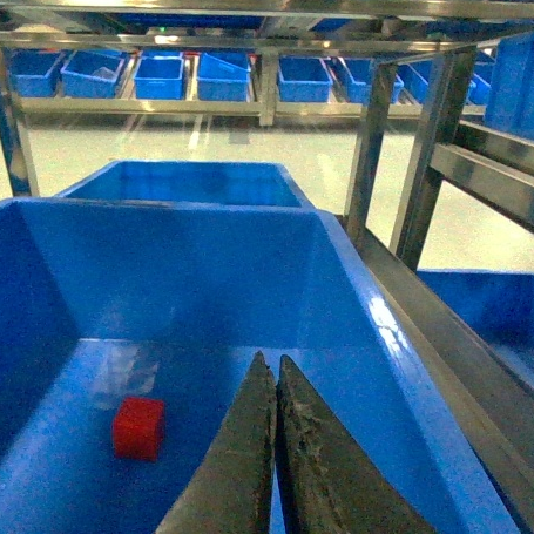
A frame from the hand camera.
10cm wide hole, the small red magnetic cube pass or not
A: No
B: Yes
B
Estimate depth: the small red magnetic cube.
A: 39cm
B: 67cm
A
